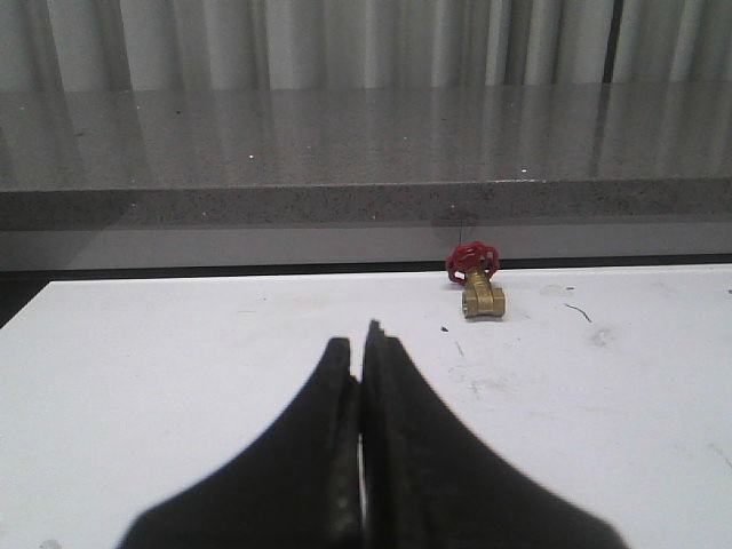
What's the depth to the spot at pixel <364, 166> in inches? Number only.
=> 23.5
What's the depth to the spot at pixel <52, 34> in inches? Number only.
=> 42.4
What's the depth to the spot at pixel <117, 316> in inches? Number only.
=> 20.1
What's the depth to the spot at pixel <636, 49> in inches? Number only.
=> 44.3
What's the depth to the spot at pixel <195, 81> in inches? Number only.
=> 45.0
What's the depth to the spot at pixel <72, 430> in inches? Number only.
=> 14.8
